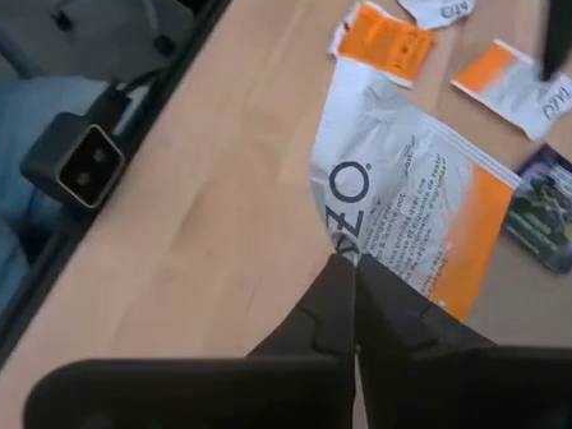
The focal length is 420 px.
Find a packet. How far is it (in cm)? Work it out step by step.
Location: (498, 79)
Edge pixels: (479, 58), (559, 115)
Size in the image = sqrt((559 - 479)^2 + (115 - 58)^2) = 98 px
Actual size ≈ 7.5 cm
Depth = focal length * actual size / size in the image = 420 * 7.5 / 98 = 32.1 cm
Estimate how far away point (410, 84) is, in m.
0.323
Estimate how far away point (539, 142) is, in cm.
30.2
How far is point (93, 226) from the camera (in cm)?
27.5
